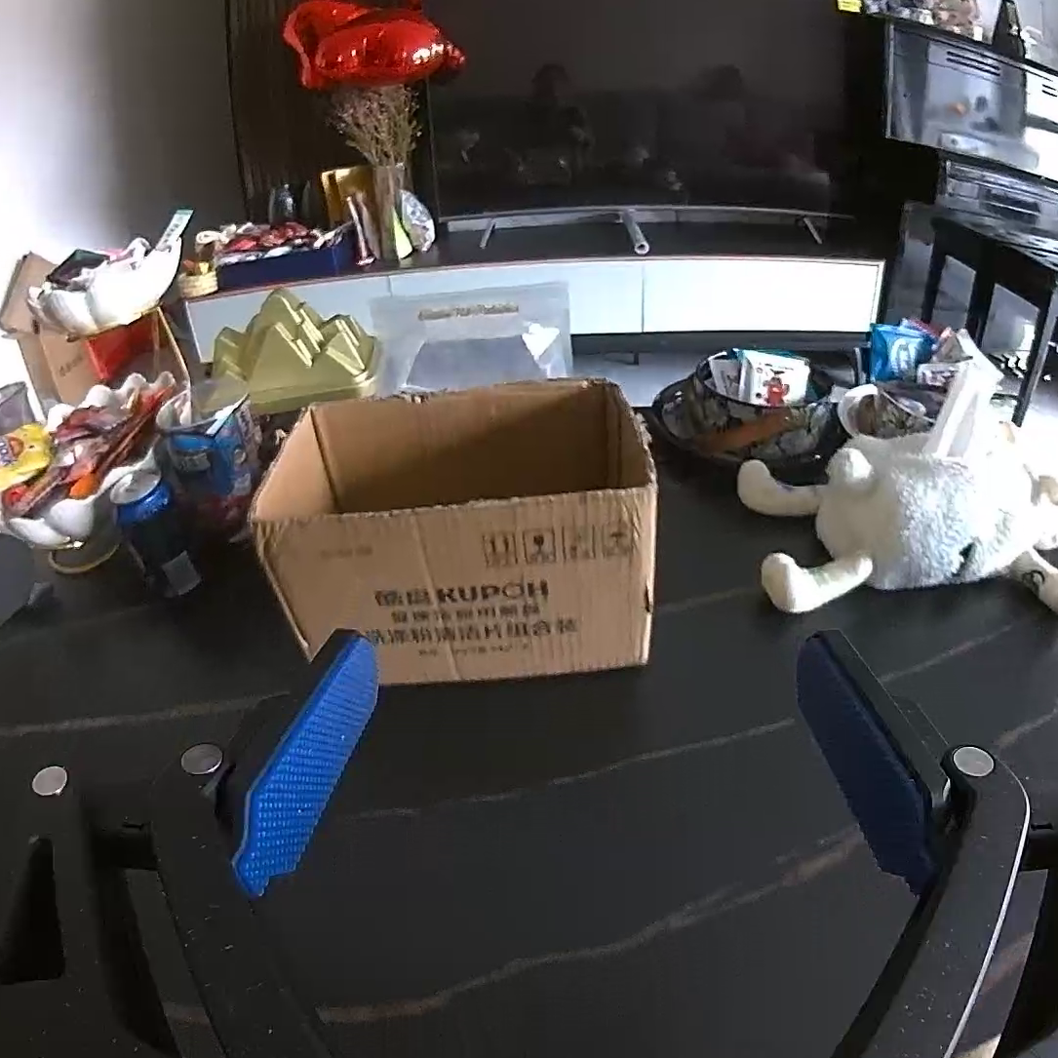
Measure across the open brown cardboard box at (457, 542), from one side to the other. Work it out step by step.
Actual size ≈ 20.7 cm
Edge pixels: (445, 392), (469, 682)
Size in pixels = √((469 - 445)² + (682 - 392)²) = 291 px
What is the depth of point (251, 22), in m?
1.25
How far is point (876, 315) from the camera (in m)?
1.50
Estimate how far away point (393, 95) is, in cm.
132.8
